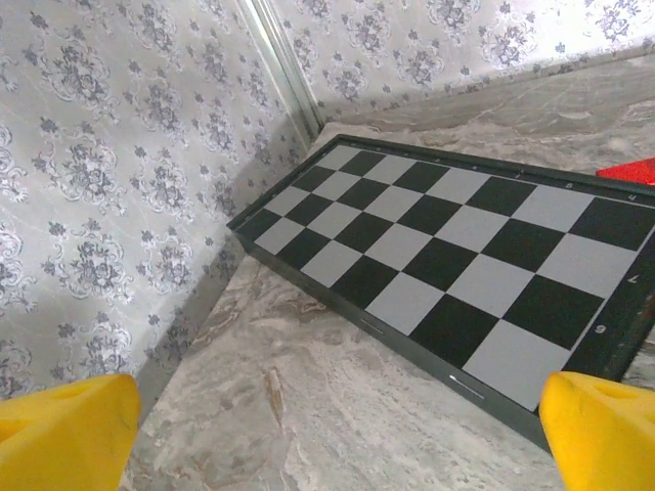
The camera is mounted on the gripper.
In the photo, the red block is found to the right of the gripper.
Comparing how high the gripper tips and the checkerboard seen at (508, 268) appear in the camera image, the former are lower.
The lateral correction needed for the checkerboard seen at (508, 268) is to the right.
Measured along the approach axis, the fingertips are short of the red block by 21.8cm.
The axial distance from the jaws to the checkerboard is 16.1cm.
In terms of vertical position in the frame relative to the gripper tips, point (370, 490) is further down.
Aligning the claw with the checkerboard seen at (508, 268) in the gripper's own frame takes 11.1cm right and 5.3cm down.
